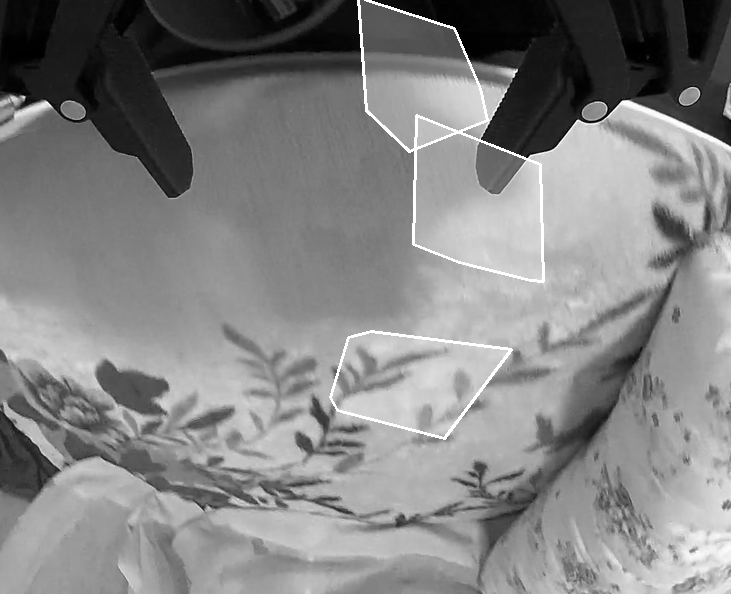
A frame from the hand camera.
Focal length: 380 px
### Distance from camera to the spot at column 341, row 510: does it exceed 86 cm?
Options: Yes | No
No

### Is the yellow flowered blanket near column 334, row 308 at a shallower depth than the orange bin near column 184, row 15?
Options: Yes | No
Yes

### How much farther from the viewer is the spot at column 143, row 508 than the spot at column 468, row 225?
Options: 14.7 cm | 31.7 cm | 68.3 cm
31.7 cm

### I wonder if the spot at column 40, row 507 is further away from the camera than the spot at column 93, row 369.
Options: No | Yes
Yes

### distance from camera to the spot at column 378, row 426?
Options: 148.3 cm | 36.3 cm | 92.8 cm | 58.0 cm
36.3 cm

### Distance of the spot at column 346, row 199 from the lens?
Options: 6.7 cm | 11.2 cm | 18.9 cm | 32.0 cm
18.9 cm

